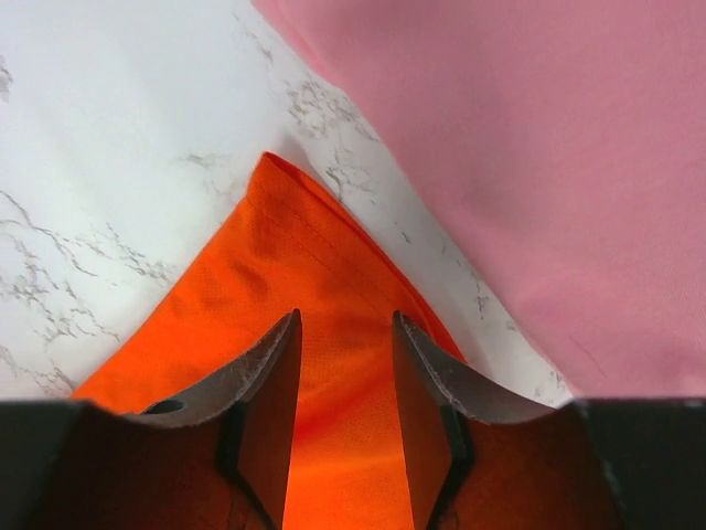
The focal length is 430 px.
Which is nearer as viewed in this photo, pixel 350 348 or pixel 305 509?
pixel 350 348

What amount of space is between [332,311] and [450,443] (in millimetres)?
103

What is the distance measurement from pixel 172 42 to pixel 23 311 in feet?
0.553

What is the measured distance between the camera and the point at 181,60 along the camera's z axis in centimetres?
16.2

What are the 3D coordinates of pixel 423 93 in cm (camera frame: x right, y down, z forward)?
(1.9, -4.5, 11.3)

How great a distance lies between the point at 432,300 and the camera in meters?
0.153

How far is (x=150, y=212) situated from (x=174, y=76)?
0.186 ft

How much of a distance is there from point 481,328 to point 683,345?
0.186 ft

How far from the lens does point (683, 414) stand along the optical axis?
3.3cm

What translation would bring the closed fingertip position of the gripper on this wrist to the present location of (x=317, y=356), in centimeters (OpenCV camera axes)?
(-1.1, 1.5, 2.1)

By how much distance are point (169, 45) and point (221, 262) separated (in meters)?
0.084

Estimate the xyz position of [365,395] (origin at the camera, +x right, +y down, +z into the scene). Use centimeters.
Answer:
(0.6, 5.0, 16.7)

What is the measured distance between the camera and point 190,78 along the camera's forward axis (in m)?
0.163

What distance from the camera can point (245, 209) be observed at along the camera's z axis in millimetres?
164

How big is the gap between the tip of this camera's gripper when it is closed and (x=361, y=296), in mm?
15

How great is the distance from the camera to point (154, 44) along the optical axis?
0.164m

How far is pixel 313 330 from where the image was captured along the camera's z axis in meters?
0.168

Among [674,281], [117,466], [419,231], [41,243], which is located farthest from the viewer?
[41,243]

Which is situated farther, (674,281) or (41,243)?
(41,243)

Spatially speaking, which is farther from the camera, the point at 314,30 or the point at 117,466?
the point at 314,30

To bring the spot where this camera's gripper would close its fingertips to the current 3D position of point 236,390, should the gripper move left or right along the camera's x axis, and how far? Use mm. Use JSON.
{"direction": "left", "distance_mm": 20}

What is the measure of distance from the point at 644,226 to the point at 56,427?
123 mm

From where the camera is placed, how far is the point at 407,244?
0.151 m

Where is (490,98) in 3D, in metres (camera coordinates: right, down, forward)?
(0.035, -0.042, 0.109)

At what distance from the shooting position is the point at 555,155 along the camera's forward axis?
109 mm

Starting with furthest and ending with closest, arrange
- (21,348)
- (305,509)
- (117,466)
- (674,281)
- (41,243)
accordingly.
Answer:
(21,348) > (41,243) > (305,509) > (674,281) > (117,466)

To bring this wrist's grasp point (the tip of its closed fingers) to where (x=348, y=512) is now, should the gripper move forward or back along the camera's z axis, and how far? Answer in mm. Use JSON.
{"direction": "forward", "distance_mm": 34}
